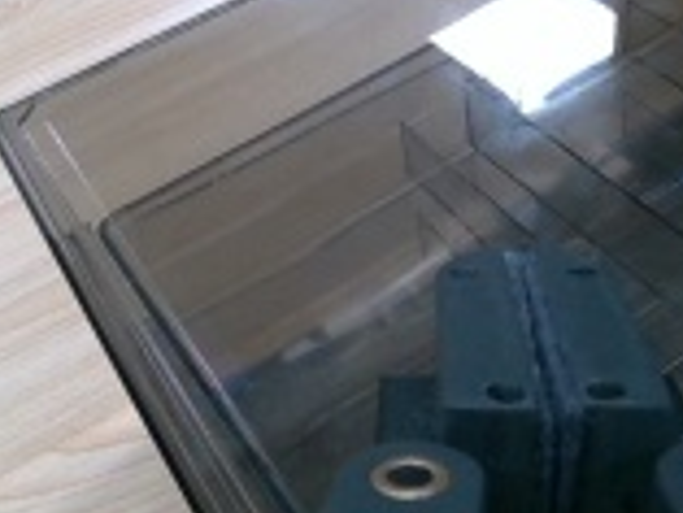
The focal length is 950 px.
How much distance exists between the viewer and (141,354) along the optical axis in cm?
11.2

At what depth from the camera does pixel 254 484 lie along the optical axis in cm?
9.4

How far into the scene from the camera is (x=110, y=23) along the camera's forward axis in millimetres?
379

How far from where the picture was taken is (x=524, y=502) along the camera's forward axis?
3.06 inches

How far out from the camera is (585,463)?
0.076 meters

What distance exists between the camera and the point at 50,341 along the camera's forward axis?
0.273 metres

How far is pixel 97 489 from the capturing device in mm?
238
